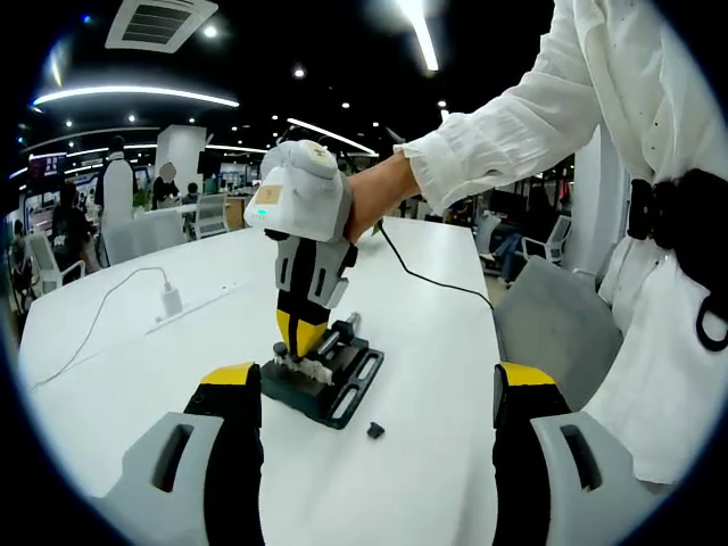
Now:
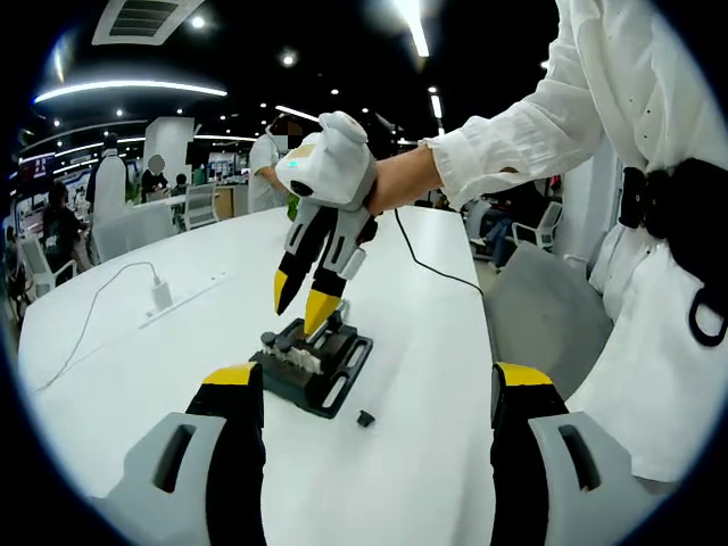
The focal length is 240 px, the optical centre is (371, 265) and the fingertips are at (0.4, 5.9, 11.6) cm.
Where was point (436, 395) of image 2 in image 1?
[445, 407]
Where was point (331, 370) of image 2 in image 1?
[342, 382]
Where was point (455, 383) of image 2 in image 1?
[464, 396]
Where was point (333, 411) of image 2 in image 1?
[344, 421]
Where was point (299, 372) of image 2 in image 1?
[311, 383]
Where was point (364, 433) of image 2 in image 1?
[373, 443]
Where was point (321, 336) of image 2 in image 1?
[332, 348]
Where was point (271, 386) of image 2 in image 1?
[280, 395]
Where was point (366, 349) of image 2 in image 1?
[377, 362]
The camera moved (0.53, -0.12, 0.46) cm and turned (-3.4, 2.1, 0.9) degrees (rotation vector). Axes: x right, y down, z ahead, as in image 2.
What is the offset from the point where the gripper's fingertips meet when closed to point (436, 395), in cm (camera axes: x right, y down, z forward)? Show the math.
In image 1: (445, 407)
Lens distortion: too large to triangulate
Estimated depth ≈ 26.1 cm
Right of the camera ≈ 8.1 cm
Down from the camera ≈ 16.2 cm
Offset = (right, down, depth) - fingertips = (8.1, 16.2, 26.1) - (0.4, 5.9, 11.6) = (7.7, 10.3, 14.5) cm
If I closed now, would that point be between the fingertips? no
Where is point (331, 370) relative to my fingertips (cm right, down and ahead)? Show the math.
In image 1: (342, 382)
Lens distortion: small
With the camera's turn undone = (342, 382) rotated by (3.4, -2.1, -0.9) degrees = (336, 366)
Disparity in x = 336 - 331 = 5 px, too small to triangulate
Estimated depth ≈ 27.1 cm
Right of the camera ≈ -4.8 cm
Down from the camera ≈ 12.8 cm
Offset = (right, down, depth) - fingertips = (-4.8, 12.8, 27.1) - (0.4, 5.9, 11.6) = (-5.2, 6.9, 15.5) cm
If I closed now, would that point be between the fingertips? no
